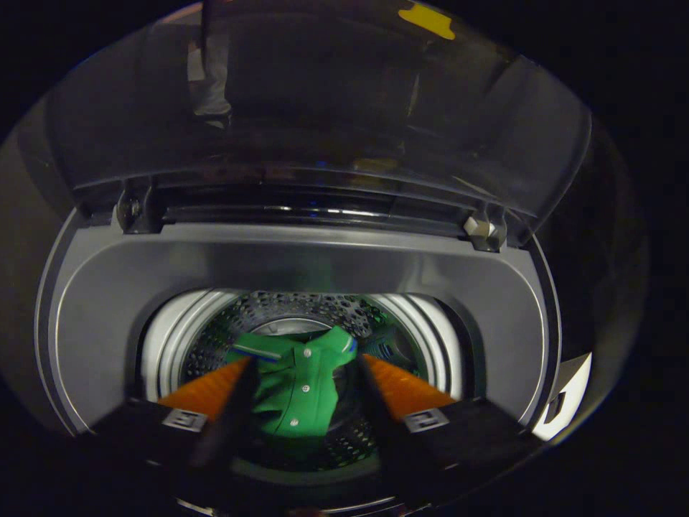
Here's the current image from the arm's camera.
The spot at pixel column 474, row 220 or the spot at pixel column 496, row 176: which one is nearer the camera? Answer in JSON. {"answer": "spot at pixel column 496, row 176"}
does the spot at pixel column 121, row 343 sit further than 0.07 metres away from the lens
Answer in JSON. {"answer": true}
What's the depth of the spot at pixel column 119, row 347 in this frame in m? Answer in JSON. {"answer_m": 0.10}
